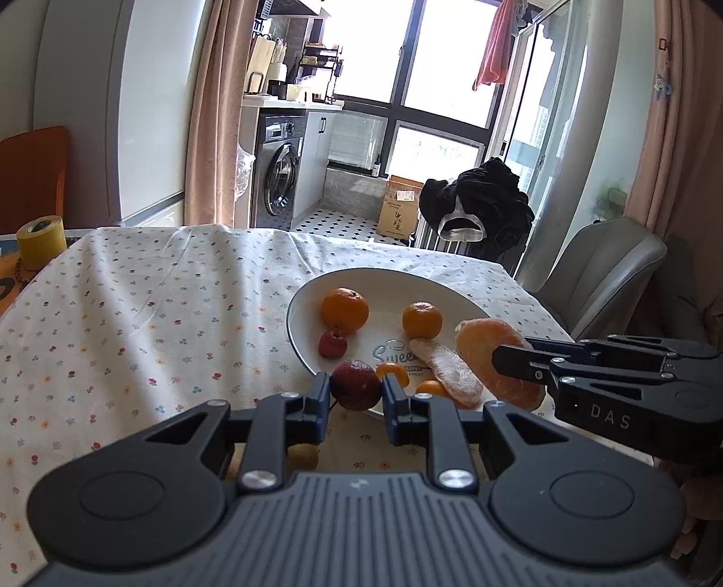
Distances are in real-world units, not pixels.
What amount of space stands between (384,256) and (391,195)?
6.827 ft

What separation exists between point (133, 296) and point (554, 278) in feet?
4.405

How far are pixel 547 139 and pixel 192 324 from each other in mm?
1647

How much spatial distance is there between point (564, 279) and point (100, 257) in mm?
1379

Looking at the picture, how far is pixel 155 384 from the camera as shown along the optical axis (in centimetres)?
21.6

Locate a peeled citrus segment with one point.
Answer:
[448,368]

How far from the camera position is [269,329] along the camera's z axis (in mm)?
313

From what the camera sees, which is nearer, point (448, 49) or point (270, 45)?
point (270, 45)

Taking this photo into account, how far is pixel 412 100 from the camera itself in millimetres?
2389

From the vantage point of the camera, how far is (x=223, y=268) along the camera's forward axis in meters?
0.382

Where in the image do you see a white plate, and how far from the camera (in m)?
[312,289], 0.319 m

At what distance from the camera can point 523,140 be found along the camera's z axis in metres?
1.849

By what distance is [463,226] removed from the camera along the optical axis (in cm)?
120.4

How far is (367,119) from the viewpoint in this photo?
2.567m

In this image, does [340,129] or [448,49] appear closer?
[448,49]

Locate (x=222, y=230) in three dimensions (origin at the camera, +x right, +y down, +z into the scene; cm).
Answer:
(-19.8, -10.3, 45.6)

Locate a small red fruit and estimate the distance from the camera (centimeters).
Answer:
[333,344], 28.1 centimeters

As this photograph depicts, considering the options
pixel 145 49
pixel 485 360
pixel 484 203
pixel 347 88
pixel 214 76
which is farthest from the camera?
pixel 347 88

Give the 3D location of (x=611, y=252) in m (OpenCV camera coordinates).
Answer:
(0.886, -0.170, 0.923)

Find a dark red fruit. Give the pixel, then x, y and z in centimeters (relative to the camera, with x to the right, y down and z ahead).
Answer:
(357, 385), at (0.0, 3.6, 14.1)

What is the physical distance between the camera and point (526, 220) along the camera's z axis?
1126mm
